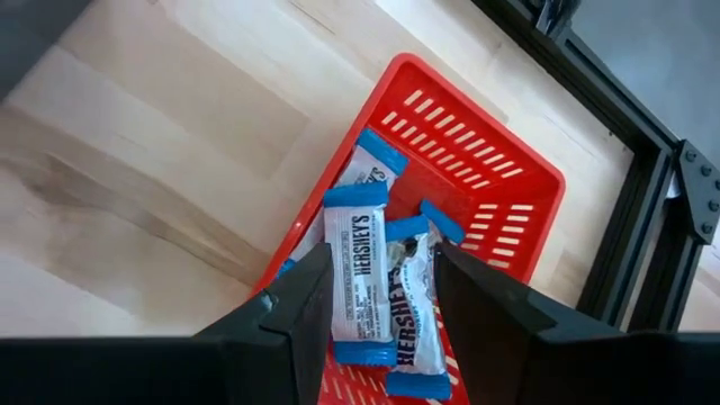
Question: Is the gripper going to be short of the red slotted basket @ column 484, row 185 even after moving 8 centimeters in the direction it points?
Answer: Yes

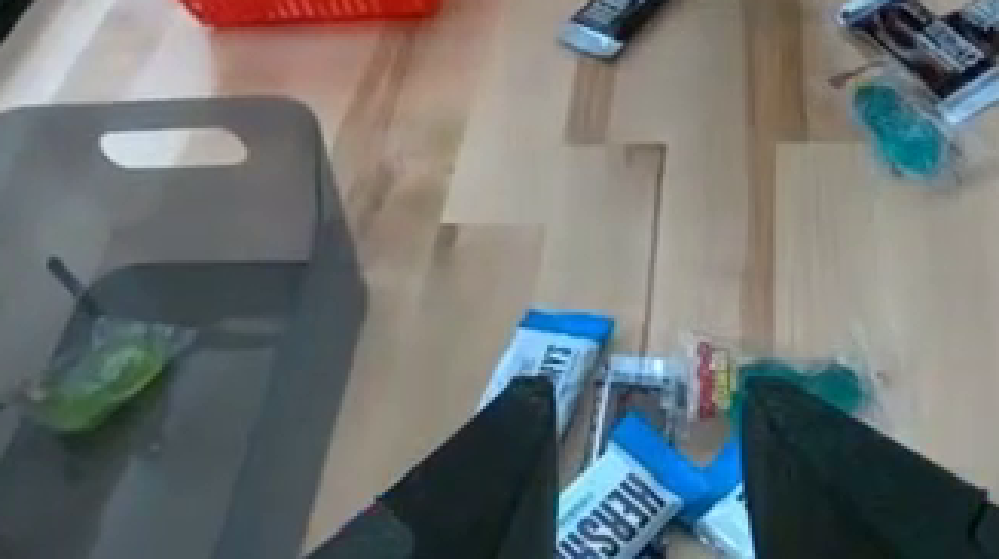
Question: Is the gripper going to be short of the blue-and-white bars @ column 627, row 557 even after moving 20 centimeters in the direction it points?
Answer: No

